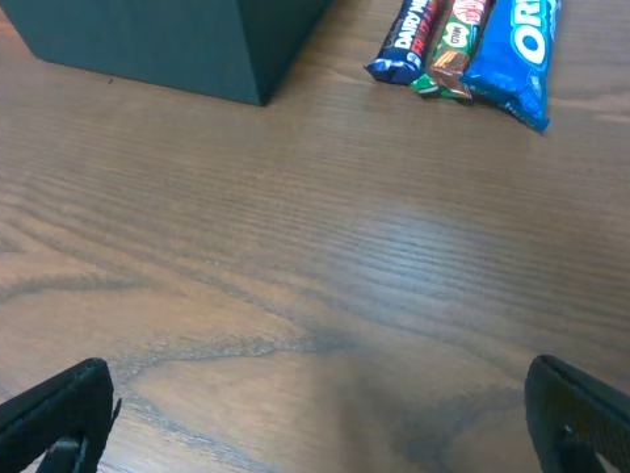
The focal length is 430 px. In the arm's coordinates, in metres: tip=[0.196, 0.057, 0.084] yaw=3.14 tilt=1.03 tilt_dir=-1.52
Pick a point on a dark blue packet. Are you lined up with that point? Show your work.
Dark blue packet: pixel (397, 67)
Spot straight below the gripper: (332, 450)
Gap right in the picture ≈ 0.048 m
Gap up in the picture ≈ 0.222 m
Picture right, in the arm's axes = (cos(yaw), sin(yaw)) = (cos(3.14), sin(3.14)) = (-1.000, 0.002)
Picture up, in the arm's axes = (-sin(yaw), cos(yaw)) = (-0.002, -1.000)
Move = gap right · picture right + gap up · picture up = 0.048 · (-1.000, 0.002) + 0.222 · (-0.002, -1.000) = (-0.048, -0.222) m
Target = tip + move = (0.196, 0.057) + (-0.048, -0.222) = (0.148, -0.165) m
Distance to move = √((-0.048)² + (-0.222)²) = 0.227 m
Lined up (within 0.02 m)? 0.227 ≥ 0.02, so no
